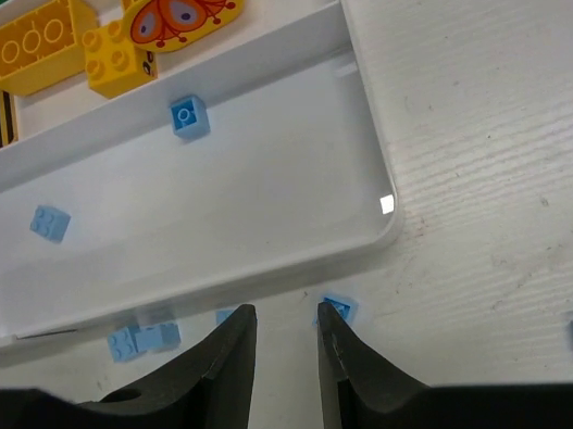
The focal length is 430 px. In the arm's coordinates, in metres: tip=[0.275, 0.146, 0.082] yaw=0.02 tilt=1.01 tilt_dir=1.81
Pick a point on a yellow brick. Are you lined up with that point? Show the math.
Yellow brick: at (119, 66)
Spot straight below the gripper: (331, 308)
Gap right in the picture ≈ -0.099 m
Gap up in the picture ≈ 0.124 m
Picture right, in the arm's axes = (cos(yaw), sin(yaw)) = (cos(0.02), sin(0.02)) = (1.000, 0.020)
Picture up, in the arm's axes = (-sin(yaw), cos(yaw)) = (-0.020, 1.000)
Move = gap right × picture right + gap up × picture up = -0.099 × (1.000, 0.020) + 0.124 × (-0.020, 1.000) = (-0.101, 0.122) m
Goal = tip + move = (0.275, 0.146) + (-0.101, 0.122) = (0.174, 0.268) m
Length of the move = √((-0.101)² + 0.122²) = 0.158 m
Lined up (within 0.02 m)? 0.158 ≥ 0.02, so no
